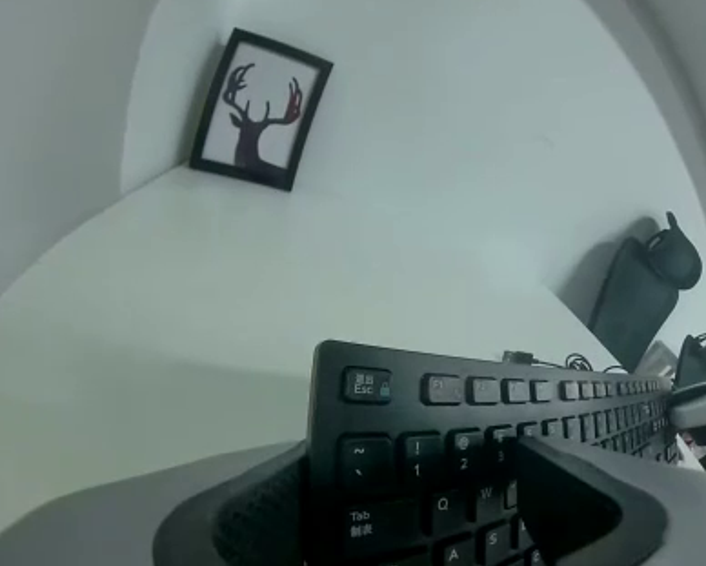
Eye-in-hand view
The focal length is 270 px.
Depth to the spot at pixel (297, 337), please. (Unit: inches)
About 8.5 inches.
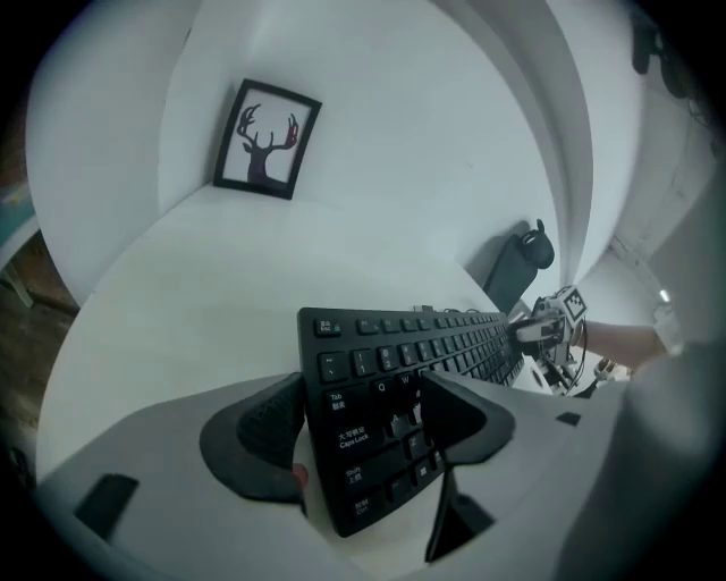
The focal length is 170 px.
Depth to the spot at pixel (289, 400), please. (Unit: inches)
About 3.0 inches.
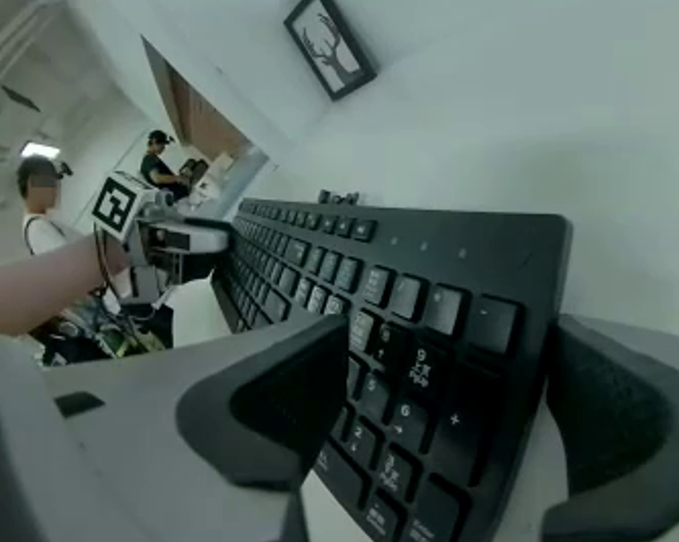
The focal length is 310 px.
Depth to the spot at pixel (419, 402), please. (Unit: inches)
About 4.6 inches.
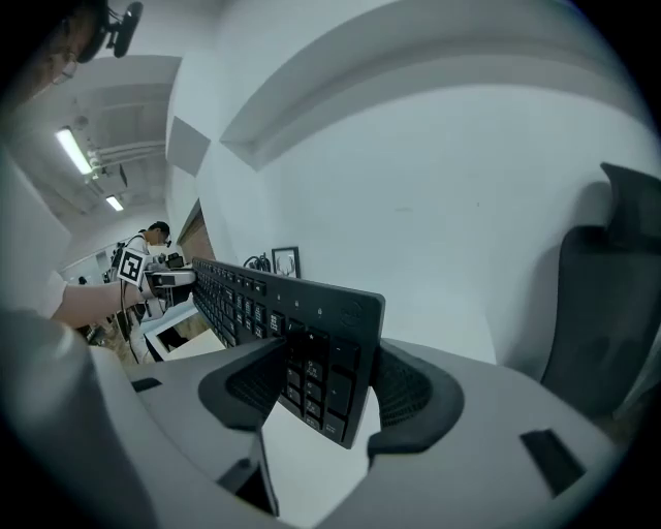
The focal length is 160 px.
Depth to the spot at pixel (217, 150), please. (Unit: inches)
About 18.6 inches.
